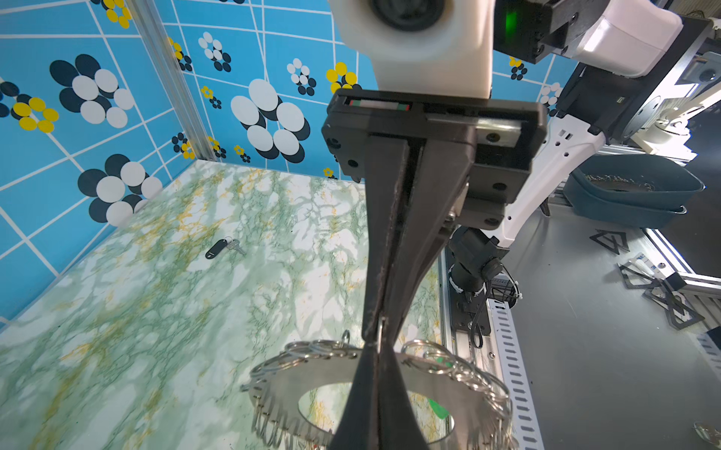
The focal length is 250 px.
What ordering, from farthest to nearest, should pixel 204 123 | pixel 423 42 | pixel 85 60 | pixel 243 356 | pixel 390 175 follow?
pixel 204 123, pixel 85 60, pixel 243 356, pixel 390 175, pixel 423 42

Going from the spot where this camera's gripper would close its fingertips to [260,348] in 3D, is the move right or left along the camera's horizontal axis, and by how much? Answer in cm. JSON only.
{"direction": "left", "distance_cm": 18.7}

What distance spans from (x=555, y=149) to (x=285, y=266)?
499 millimetres

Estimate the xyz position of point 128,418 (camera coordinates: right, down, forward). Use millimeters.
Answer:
(-332, 263, 337)

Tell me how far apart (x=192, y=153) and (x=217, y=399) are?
660 mm

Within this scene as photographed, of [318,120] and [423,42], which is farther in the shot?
[318,120]

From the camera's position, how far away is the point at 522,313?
1.587 feet

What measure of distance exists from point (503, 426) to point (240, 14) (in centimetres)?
74.8

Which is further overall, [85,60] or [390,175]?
[85,60]

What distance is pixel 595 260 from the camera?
0.586 metres

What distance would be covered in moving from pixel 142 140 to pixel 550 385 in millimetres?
964

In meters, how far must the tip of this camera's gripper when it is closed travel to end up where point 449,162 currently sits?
0.074

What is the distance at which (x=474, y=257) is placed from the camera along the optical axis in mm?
421

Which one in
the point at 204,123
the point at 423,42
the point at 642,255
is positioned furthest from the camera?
the point at 204,123

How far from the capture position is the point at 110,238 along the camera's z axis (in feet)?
1.740

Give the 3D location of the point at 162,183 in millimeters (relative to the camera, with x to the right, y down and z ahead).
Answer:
(-573, -65, 672)

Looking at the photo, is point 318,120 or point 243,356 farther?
point 318,120

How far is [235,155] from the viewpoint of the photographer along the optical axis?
0.793 m

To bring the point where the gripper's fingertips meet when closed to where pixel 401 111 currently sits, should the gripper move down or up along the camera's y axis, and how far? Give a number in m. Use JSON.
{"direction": "up", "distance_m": 0.091}

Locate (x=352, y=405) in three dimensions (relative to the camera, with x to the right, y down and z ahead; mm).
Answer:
(-6, 47, 64)

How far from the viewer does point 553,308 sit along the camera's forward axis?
0.495 m

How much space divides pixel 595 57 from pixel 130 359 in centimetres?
69.1

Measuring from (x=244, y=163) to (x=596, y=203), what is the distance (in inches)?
39.93

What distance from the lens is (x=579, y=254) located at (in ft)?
1.951

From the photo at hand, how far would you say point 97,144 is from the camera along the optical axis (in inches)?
20.40

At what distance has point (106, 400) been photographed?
0.349 m

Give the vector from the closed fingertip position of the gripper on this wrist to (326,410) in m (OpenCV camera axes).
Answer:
(-0.069, 0.219, 0.263)
